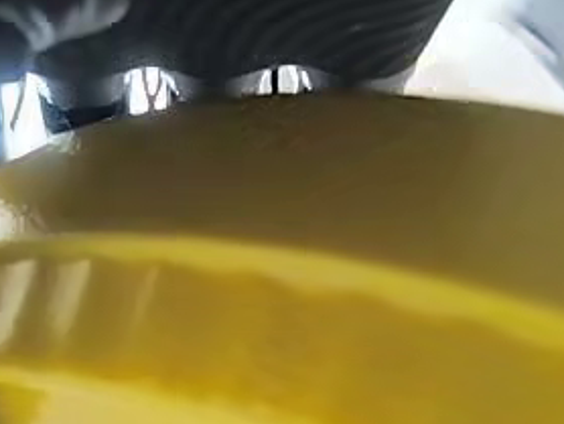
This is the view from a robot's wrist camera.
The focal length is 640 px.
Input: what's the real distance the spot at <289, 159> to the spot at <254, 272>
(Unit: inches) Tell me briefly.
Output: Approximately 0.6 in.
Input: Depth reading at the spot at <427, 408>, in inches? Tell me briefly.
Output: I'd say 2.1 in.
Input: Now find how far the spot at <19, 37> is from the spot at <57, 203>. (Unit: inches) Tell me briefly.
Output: Just about 0.9 in.
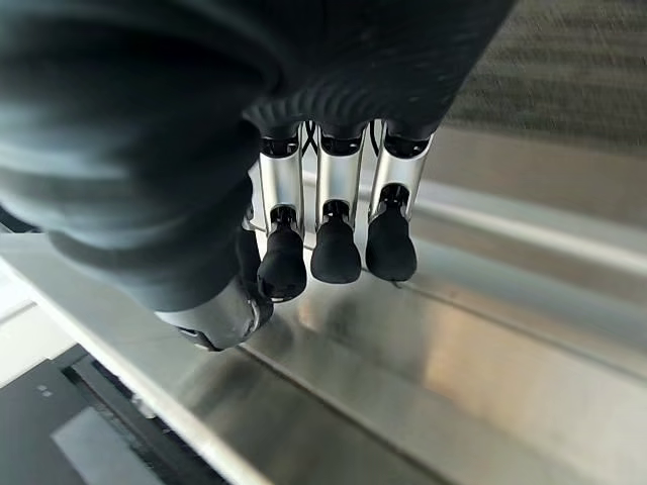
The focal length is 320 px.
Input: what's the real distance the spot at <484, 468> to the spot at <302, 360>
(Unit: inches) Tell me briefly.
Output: Approximately 2.6 in.
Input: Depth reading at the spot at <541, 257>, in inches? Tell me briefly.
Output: I'd say 5.3 in.
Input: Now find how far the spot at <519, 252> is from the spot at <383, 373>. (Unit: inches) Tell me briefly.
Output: Just about 3.2 in.
